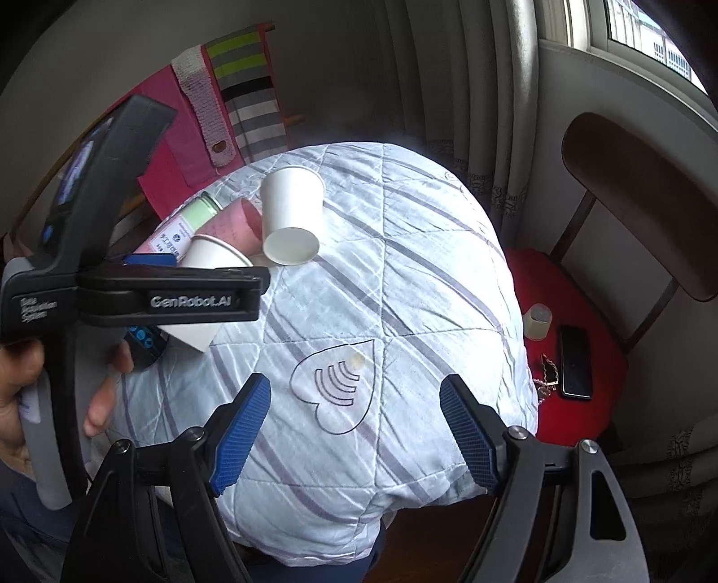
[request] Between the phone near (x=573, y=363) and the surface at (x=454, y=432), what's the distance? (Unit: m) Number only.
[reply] 0.470
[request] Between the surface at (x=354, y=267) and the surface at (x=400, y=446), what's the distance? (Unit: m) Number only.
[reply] 0.151
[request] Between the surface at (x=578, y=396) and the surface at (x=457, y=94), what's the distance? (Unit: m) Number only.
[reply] 0.821
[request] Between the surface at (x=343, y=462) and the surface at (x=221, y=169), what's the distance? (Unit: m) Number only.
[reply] 1.154
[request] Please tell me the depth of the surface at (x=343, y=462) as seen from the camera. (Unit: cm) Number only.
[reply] 15.1
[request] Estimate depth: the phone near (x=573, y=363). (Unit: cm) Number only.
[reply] 38.6
